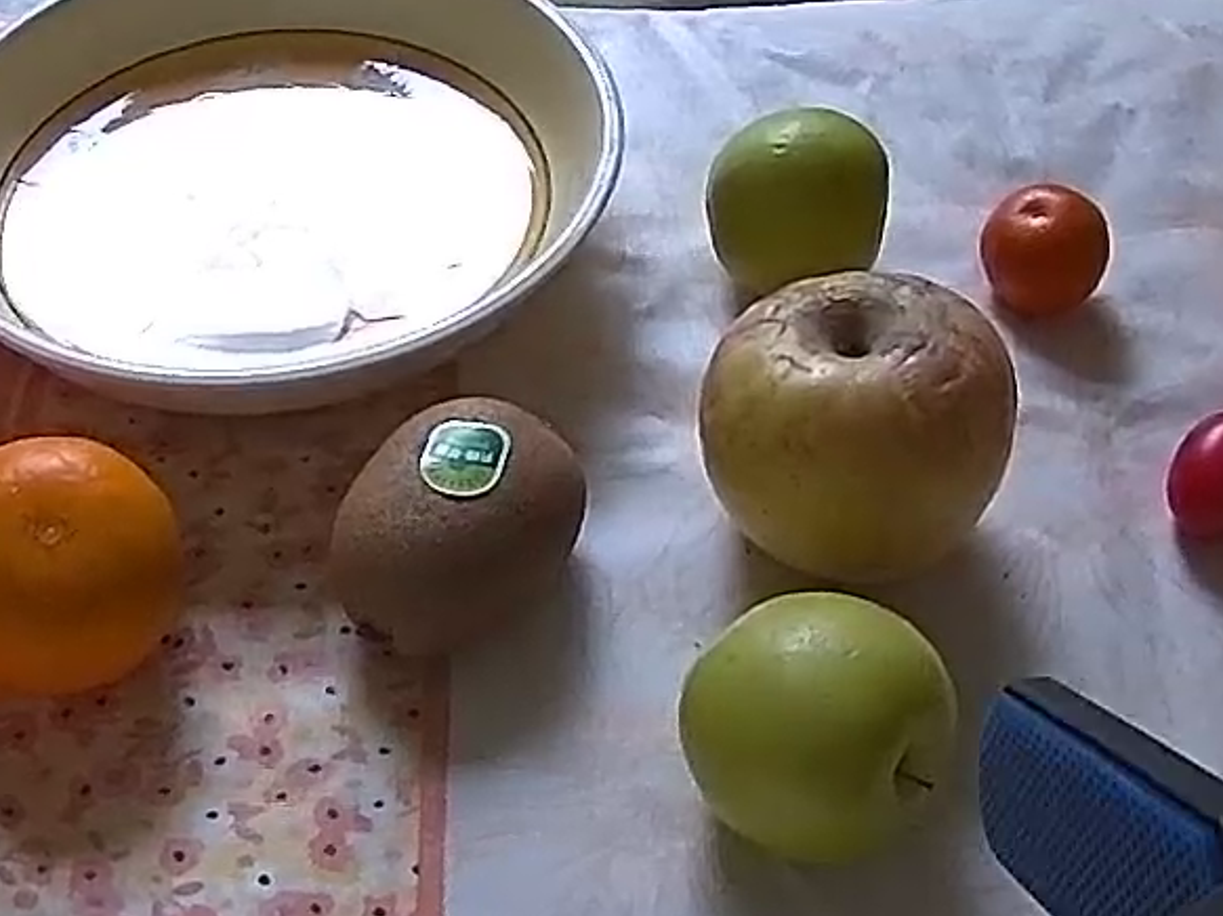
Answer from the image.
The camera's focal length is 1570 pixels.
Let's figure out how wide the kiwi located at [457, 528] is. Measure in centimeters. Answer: Close to 4.8 cm.
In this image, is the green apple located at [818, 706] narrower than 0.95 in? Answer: no
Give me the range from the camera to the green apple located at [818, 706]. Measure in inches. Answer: Depth: 11.3 in.
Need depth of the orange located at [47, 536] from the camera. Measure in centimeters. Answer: About 32.0 cm from the camera.
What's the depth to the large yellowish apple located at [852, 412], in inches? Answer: 12.7 in, roughly.
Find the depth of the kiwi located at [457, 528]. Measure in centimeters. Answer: I'd estimate 33.6 cm.
